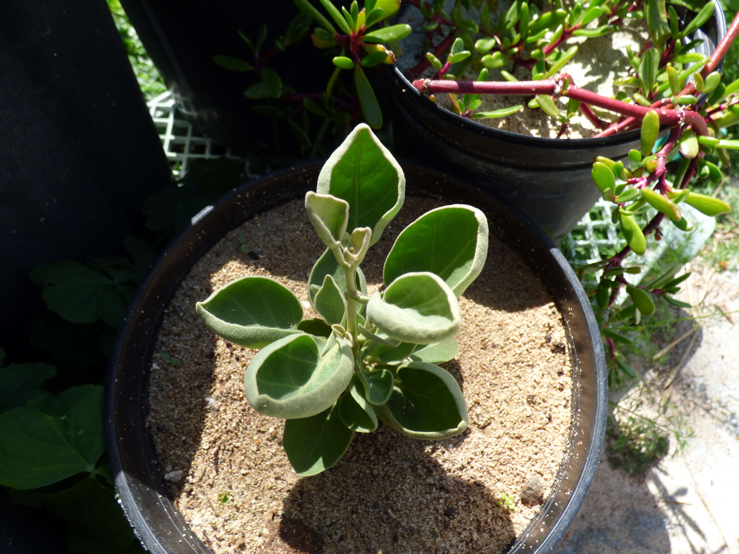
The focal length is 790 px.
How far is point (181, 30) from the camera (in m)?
0.59
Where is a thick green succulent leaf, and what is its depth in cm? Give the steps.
Location: (365, 181)
Endpoints: (349, 134), (381, 234)
Size in pixels = √((381 - 349)² + (234 - 134)²) = 105 px
True size ≈ 5.0 cm
Depth = focal length × true size / size in pixels = 790 × 5.0 / 105 = 37.6 cm
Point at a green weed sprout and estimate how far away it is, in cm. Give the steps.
Location: (352, 322)
Endpoints: (302, 473), (403, 174)
Size in pixels = √((403 - 302)² + (473 - 174)²) = 316 px
True size ≈ 15.3 cm
Depth = focal length × true size / size in pixels = 790 × 15.3 / 316 = 38.2 cm
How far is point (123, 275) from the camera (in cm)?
56.4
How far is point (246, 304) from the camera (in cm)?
40.1
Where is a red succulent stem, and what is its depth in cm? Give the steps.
Location: (568, 93)
Endpoints: (413, 82), (703, 119)
Size in pixels = √((703 - 413)² + (119 - 82)²) = 292 px
True size ≈ 18.0 cm
Depth = focal length × true size / size in pixels = 790 × 18.0 / 292 = 48.7 cm
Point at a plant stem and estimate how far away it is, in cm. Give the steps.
Location: (352, 306)
Endpoints: (349, 266), (355, 357)
Size in pixels = √((355 - 349)² + (357 - 266)²) = 91 px
True size ≈ 4.5 cm
Depth = focal length × true size / size in pixels = 790 × 4.5 / 91 = 39.1 cm
